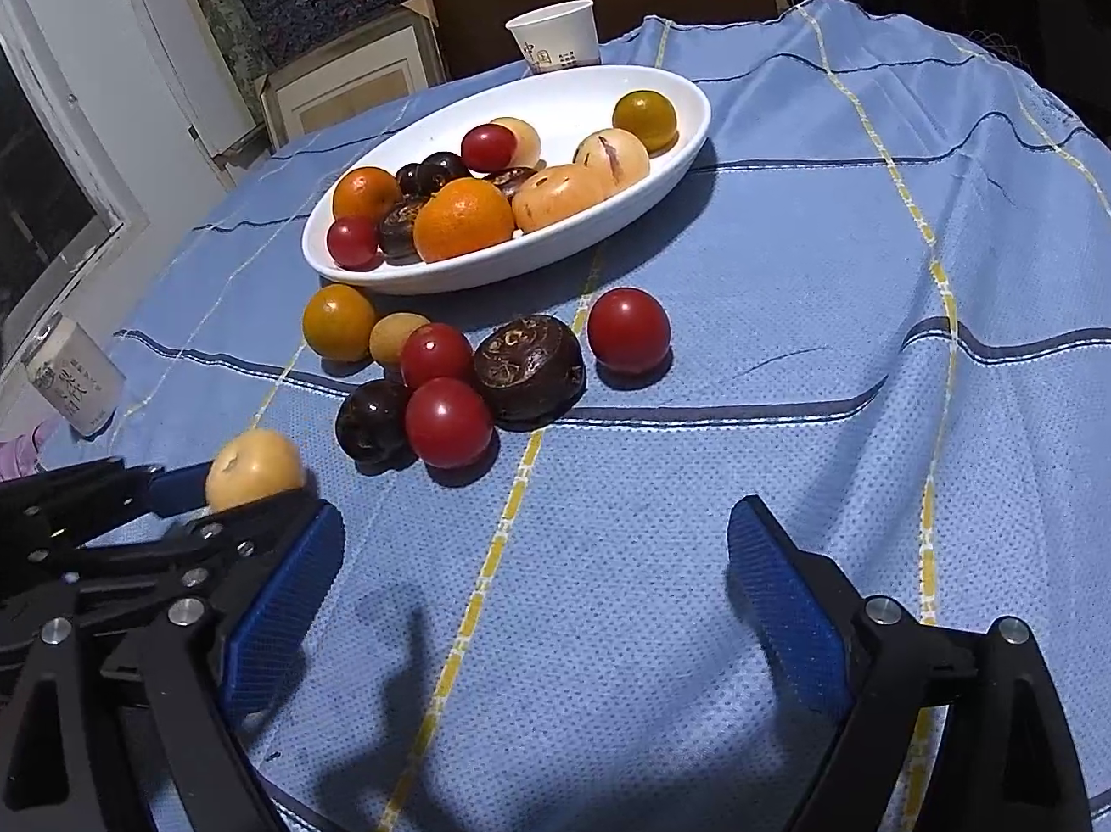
(1) Would a ruler show the small red tomato @ (447, 420) as wider than 1.2 centimeters?
A: Yes
B: No
Solution: A
(2) Which sits closer to the camera, the small red tomato @ (447, 420) or the blue cloth, in this frame?
A: the blue cloth
B: the small red tomato
Solution: A
